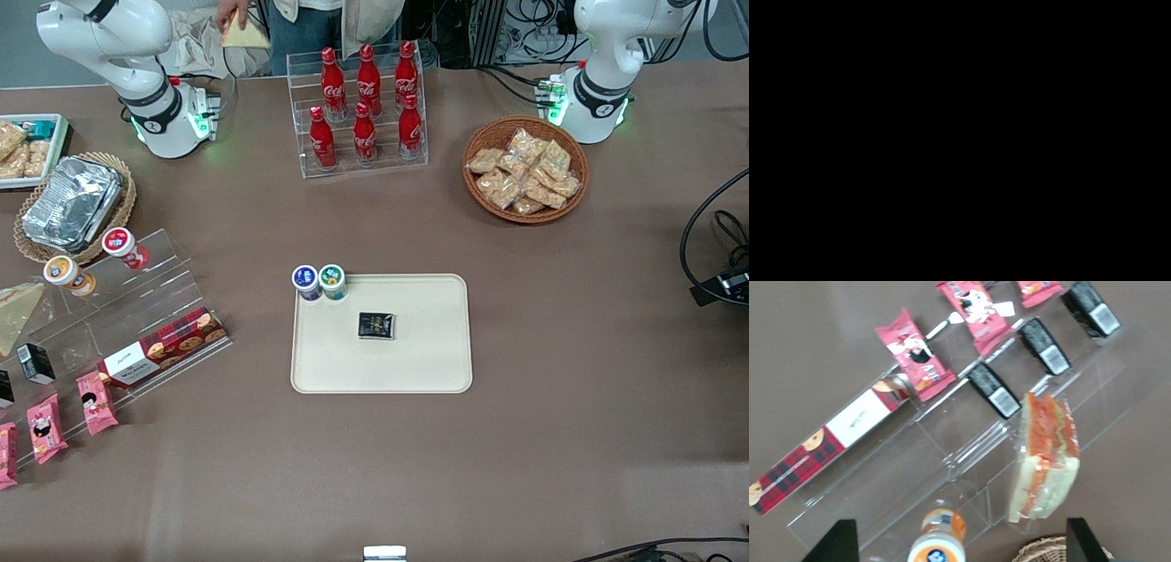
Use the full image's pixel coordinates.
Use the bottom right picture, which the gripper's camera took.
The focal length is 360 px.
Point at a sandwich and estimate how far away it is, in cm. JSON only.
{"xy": [1047, 459], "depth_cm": 31.8}
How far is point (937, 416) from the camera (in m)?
0.560
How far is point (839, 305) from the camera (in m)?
0.547
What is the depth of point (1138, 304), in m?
0.554
